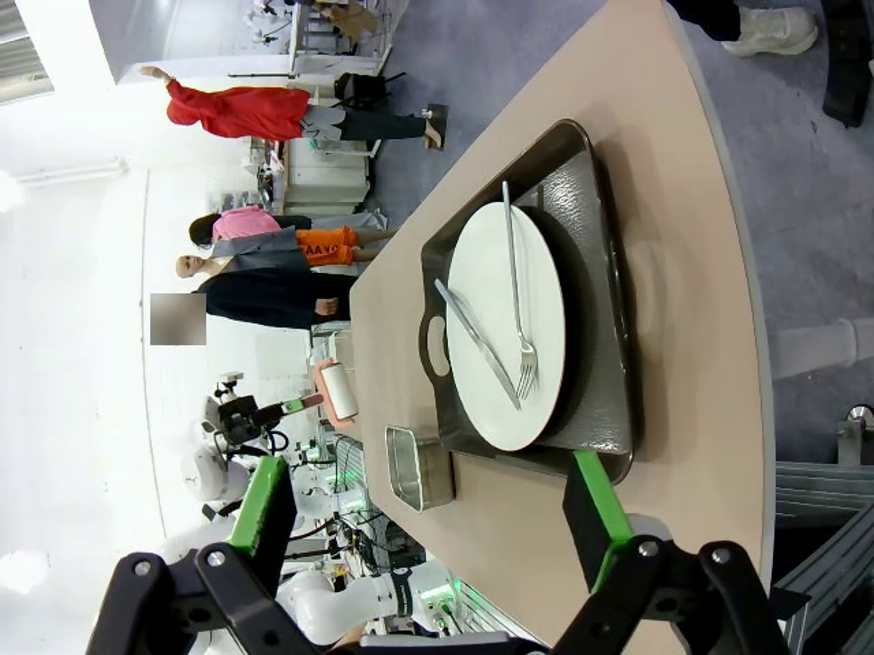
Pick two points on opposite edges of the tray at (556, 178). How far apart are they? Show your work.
True size ≈ 29.8 cm
Edges: (507, 167), (539, 470)
Size in the image = √((539 − 507)² + (470 − 167)²) = 305 px
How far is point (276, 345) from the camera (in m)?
4.958
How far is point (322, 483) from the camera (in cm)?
298.8
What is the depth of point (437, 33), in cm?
259.1
